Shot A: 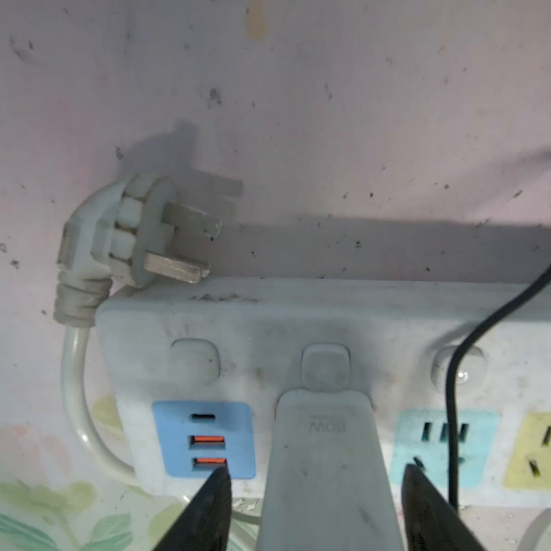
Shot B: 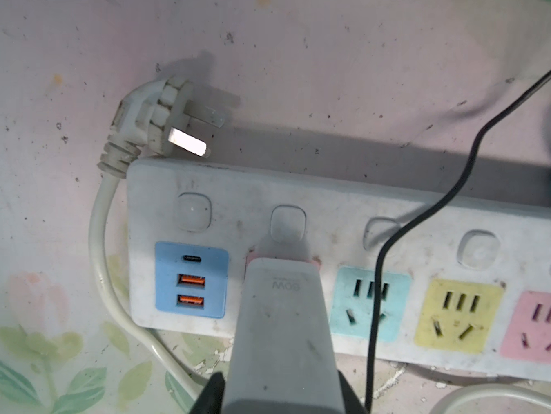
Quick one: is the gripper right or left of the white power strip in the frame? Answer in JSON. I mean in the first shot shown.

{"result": "left"}

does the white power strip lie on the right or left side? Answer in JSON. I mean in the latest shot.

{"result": "right"}

